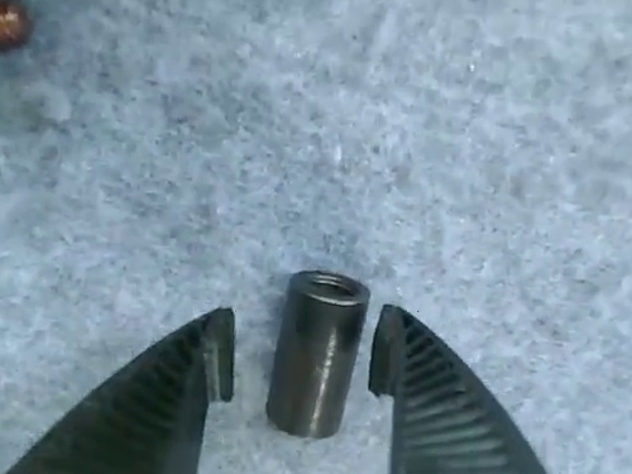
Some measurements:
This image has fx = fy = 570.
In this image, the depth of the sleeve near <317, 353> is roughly 11 cm.
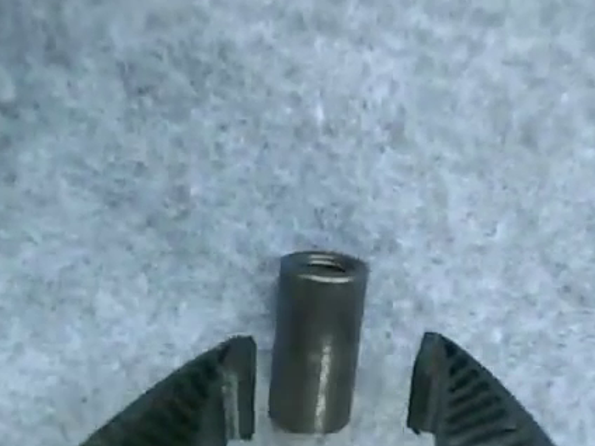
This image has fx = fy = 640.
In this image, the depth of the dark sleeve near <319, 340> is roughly 12 cm.
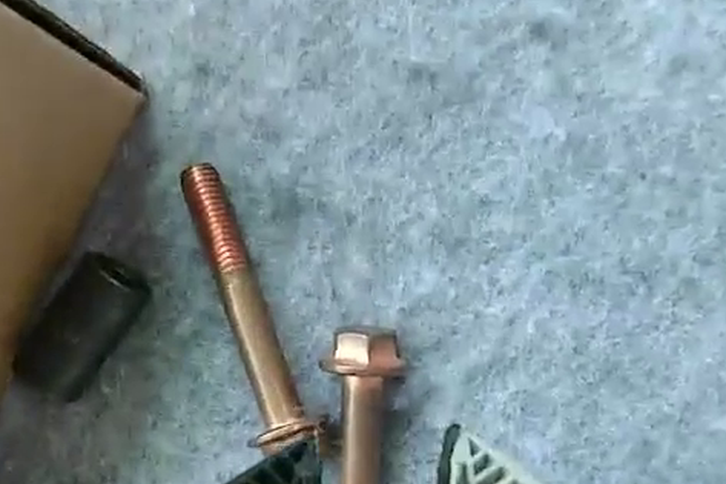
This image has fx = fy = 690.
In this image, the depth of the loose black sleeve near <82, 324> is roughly 16 cm.
